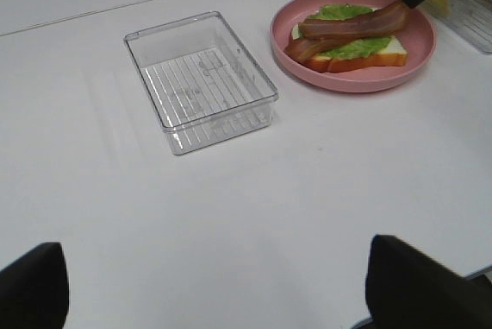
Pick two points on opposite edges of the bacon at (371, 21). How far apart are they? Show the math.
Physical size ≈ 13.9 cm
Edge pixels: (304, 36), (409, 14)
Size in pixels = sqrt((409 - 304)^2 + (36 - 14)^2) = 107 px
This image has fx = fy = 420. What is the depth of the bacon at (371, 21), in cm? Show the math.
Depth = focal length * physical size / size in pixels = 420 * 13.9 / 107 = 54.6 cm
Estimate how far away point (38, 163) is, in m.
0.481
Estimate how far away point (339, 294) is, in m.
0.364
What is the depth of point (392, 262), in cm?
10.5
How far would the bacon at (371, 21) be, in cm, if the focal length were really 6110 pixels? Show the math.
Depth = focal length * physical size / size in pixels = 6110 * 13.9 / 107 = 793.7 cm
